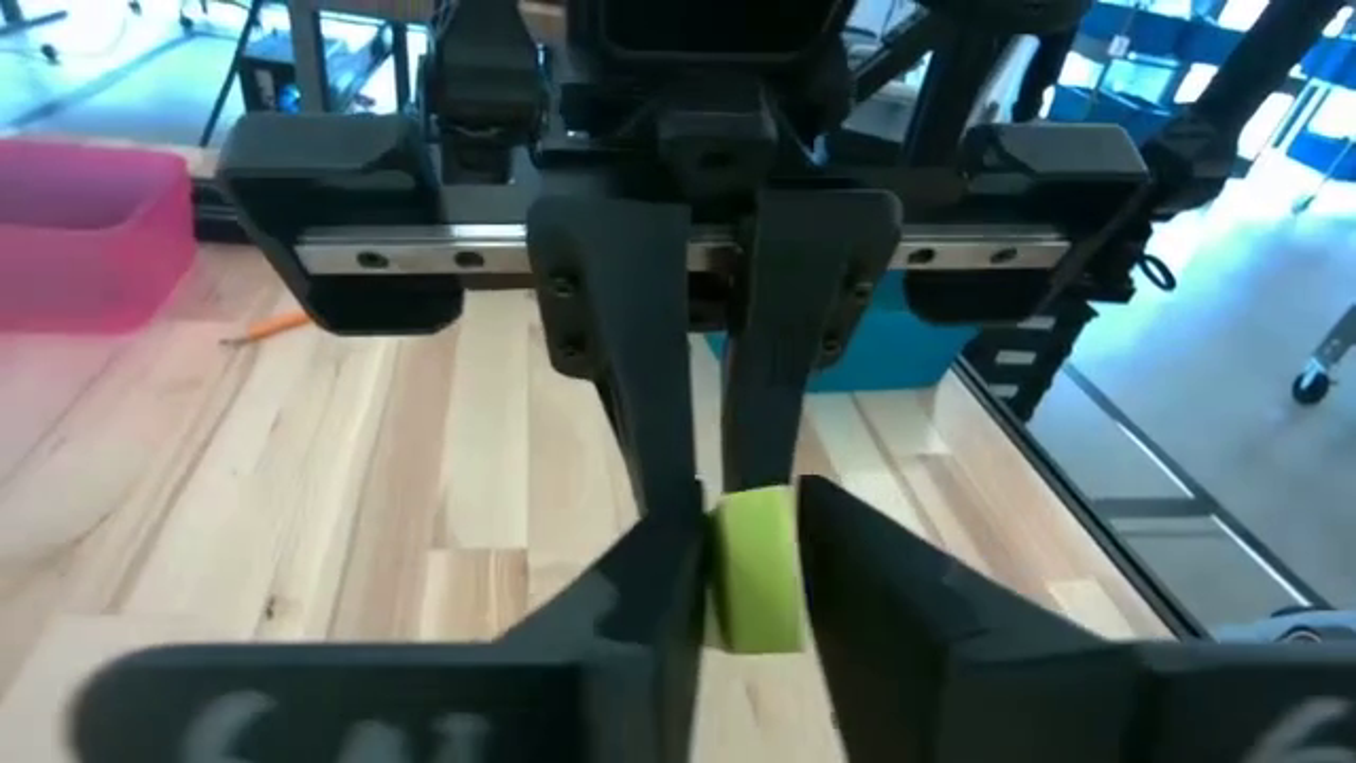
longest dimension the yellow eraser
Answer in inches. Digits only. 0.8
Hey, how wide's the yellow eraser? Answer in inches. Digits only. 0.4
